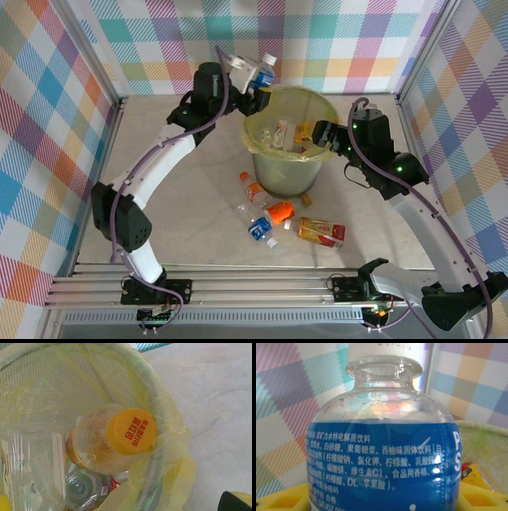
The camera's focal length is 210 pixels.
fingertip plane to the orange-capped bottle @ (130,430) (cm) = 5
fingertips → the yellowish liner @ (167,472) (cm) = 6
fingertip line-up move for the orange-capped bottle @ (130,430) (cm) = 1 right and 1 up
